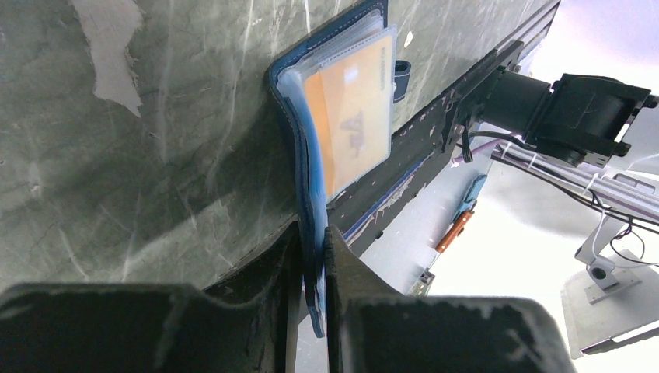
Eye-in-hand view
Comparing the point at (127, 256) with the card holder at pixel (342, 116), the nearer to the camera is the point at (127, 256).
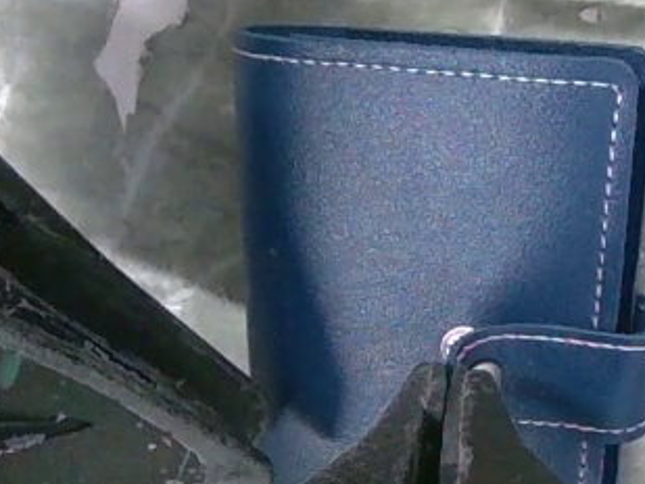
Comparing the point at (470, 195) with the point at (476, 476), the nearer to the camera is the point at (476, 476).
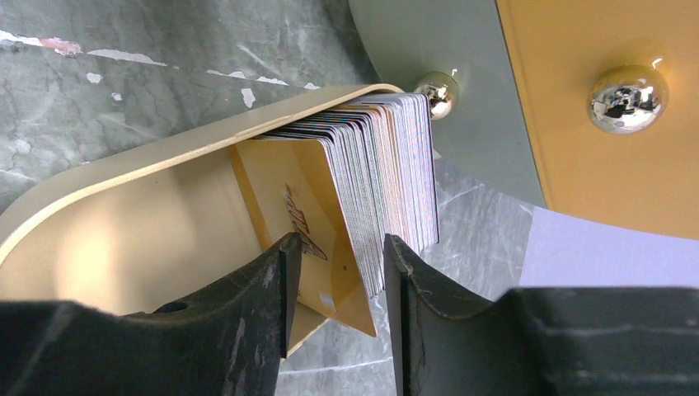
Comparing the point at (545, 275) with the credit cards at pixel (387, 165), the nearer to the camera is the credit cards at pixel (387, 165).
